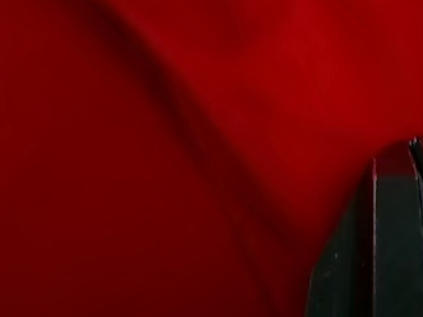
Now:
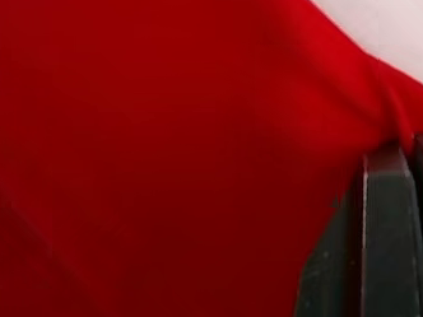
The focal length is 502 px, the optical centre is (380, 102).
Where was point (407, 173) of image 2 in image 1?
on the gripper
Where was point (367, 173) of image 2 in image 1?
on the gripper
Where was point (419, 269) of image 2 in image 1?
on the gripper
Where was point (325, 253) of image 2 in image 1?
on the gripper
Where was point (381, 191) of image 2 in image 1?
on the gripper
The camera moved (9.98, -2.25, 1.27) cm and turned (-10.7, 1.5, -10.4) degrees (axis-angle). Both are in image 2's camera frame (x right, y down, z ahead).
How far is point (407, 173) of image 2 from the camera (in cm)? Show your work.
Match in image 1: it moves with the camera, so can't triangulate
Depth by eye ~ 7.6 cm
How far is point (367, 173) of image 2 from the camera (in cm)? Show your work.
Match in image 1: it moves with the camera, so can't triangulate
Depth by eye ~ 7.5 cm
